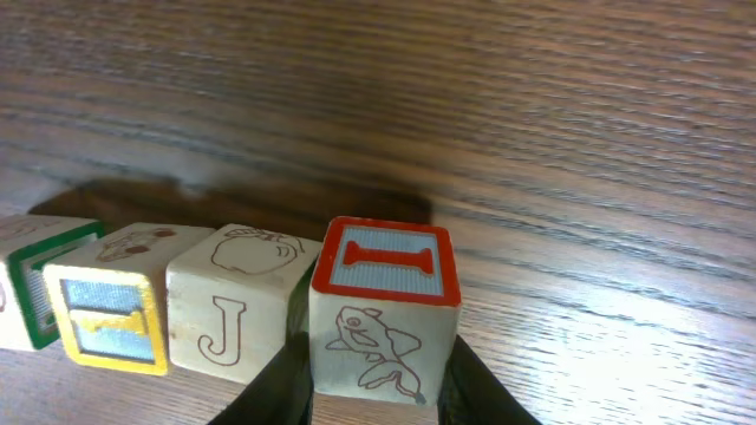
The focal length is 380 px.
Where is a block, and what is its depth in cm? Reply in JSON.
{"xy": [103, 279], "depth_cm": 9.0}
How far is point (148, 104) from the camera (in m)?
0.11
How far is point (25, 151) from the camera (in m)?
0.12
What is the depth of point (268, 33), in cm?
9.8
